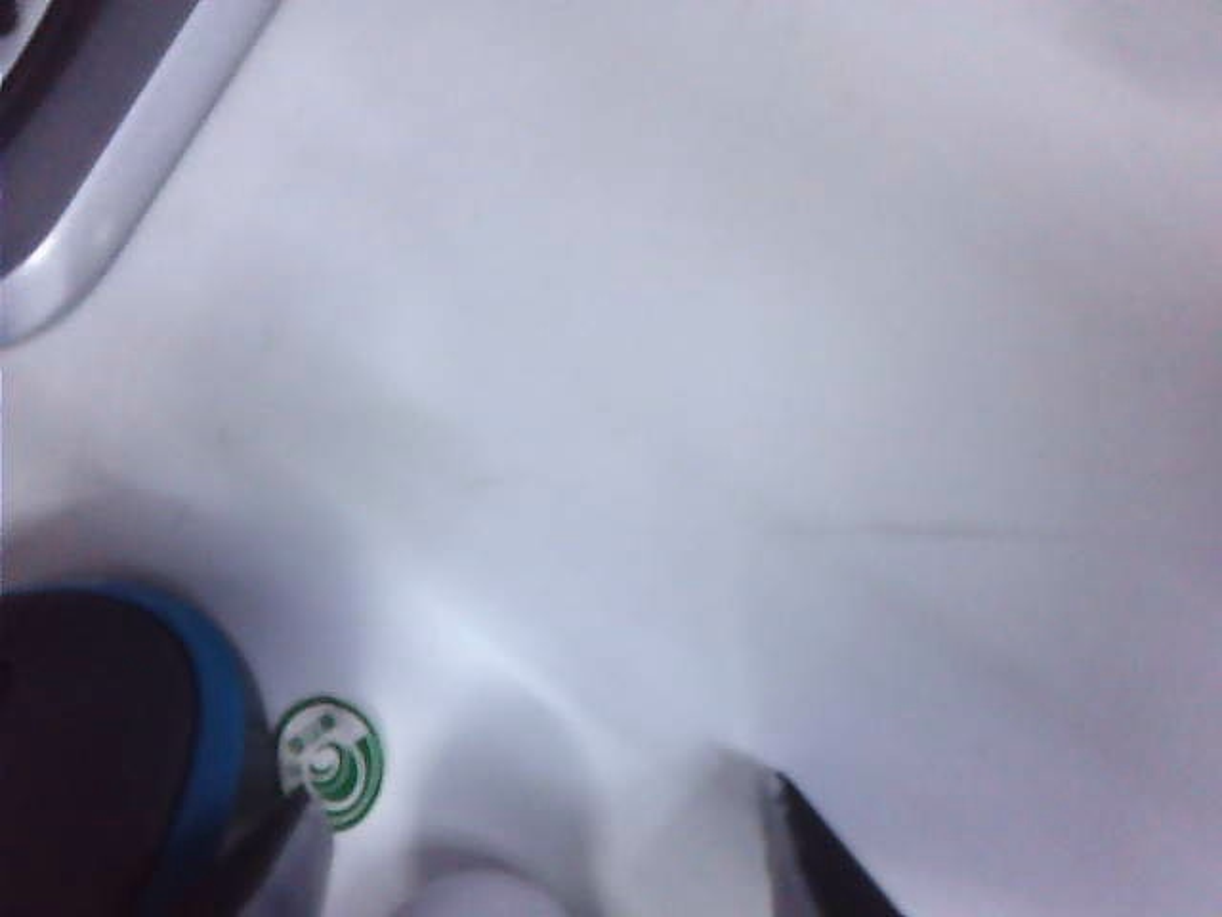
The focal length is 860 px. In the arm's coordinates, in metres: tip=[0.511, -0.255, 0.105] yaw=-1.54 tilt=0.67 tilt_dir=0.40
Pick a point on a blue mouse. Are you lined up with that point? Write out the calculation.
Blue mouse: pixel (115, 767)
Spot straight below the gripper: (587, 775)
Gap right in the picture ≈ -0.046 m
Gap up in the picture ≈ 0.002 m
Picture right, in the arm's axes = (cos(yaw), sin(yaw)) = (cos(-1.54), sin(-1.54)) = (0.031, -1.000)
Picture up, in the arm's axes = (-sin(yaw), cos(yaw)) = (1.000, 0.031)
Move = gap right × picture right + gap up × picture up = -0.046 × (0.031, -1.000) + 0.002 × (1.000, 0.031) = (0.001, 0.046) m
Goal = tip + move = (0.511, -0.255) + (0.001, 0.046) = (0.512, -0.209) m
Length of the move = √(0.001² + 0.046²) = 0.046 m
Lined up (within 0.02 m)? 0.046 ≥ 0.02, so no
